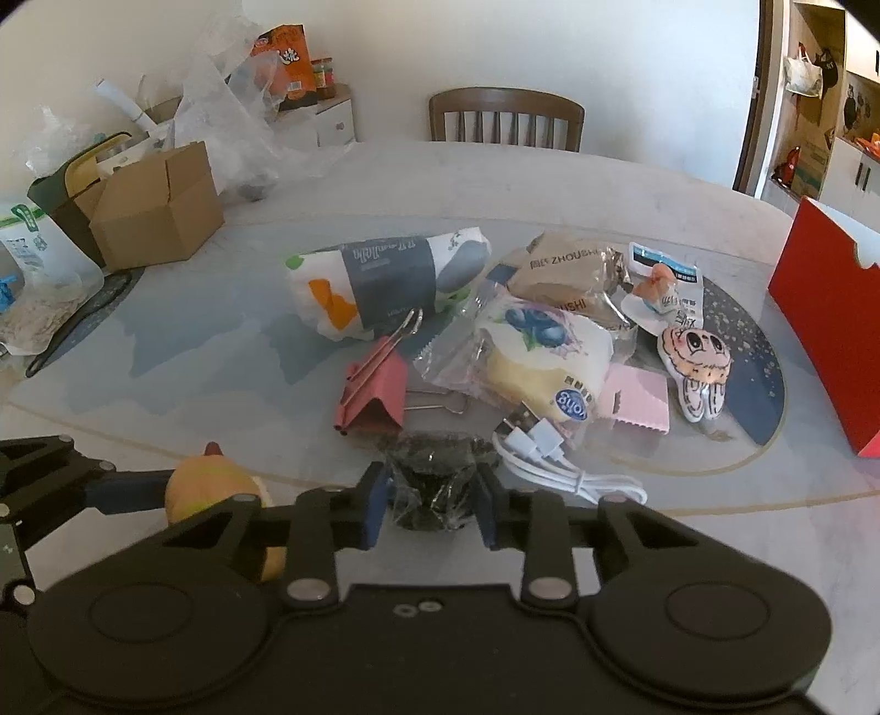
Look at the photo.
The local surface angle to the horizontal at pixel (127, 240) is 89 deg.
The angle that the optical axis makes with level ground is 44 deg.
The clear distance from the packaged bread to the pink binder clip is 3.1 cm.
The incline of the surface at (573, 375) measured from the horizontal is 26 deg.
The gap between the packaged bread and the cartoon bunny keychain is 4.1 cm.
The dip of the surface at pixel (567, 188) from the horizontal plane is 0 deg.
